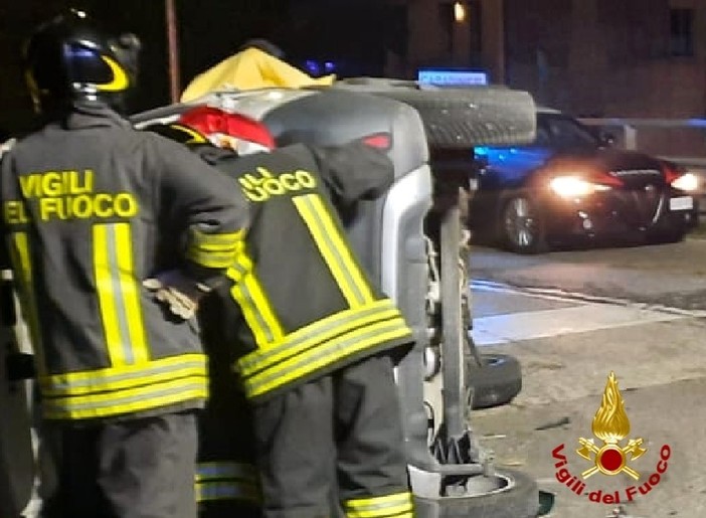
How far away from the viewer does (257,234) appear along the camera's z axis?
13.0ft

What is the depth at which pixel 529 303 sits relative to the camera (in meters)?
10.8

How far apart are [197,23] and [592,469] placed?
73.6 feet

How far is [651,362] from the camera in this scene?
27.3 feet

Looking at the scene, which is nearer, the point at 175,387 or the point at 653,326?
the point at 175,387

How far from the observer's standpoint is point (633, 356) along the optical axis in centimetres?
850

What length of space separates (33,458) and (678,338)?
5678mm

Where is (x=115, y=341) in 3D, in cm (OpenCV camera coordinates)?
(-64, 22, 370)

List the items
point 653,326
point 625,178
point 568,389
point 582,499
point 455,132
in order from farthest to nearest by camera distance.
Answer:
1. point 625,178
2. point 653,326
3. point 568,389
4. point 582,499
5. point 455,132

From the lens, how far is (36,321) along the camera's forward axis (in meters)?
3.81

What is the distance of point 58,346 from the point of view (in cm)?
374

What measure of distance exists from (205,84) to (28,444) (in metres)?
1.71

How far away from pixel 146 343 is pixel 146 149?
52 cm

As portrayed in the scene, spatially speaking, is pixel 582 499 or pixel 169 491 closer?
pixel 169 491

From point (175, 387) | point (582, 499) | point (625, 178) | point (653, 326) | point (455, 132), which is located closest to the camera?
point (175, 387)

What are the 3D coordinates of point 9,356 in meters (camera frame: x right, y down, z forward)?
(-1.03, 0.29, 4.13)

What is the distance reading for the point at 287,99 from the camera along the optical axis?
4.57 meters

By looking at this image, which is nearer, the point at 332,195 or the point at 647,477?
the point at 332,195

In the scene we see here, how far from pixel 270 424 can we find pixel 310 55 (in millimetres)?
27666

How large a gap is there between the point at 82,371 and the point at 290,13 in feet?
88.9

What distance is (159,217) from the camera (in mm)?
3768

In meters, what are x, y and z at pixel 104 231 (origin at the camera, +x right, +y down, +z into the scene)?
(-0.67, -0.07, 3.69)

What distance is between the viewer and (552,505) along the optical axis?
5551mm
